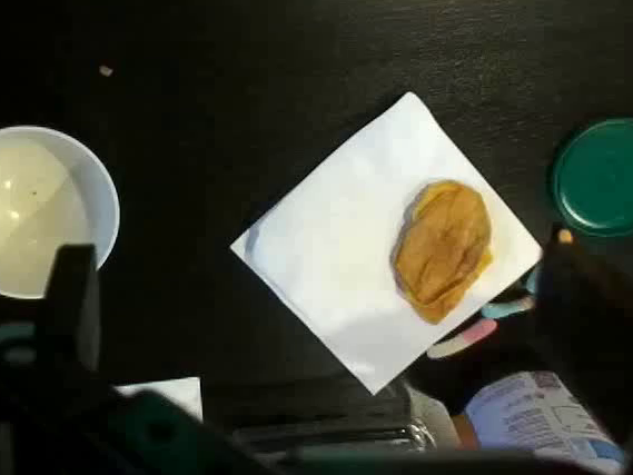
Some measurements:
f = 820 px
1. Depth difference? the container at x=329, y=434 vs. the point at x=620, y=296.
50.5 cm
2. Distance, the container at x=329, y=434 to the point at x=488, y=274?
17.1 cm
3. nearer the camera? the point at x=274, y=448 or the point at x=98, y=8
the point at x=98, y=8
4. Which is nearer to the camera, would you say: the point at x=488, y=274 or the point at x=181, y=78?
the point at x=181, y=78
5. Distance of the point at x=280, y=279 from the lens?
61.2 cm
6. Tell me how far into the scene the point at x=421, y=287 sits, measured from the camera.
63.0 cm
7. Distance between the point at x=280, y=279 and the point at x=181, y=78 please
16.6 cm
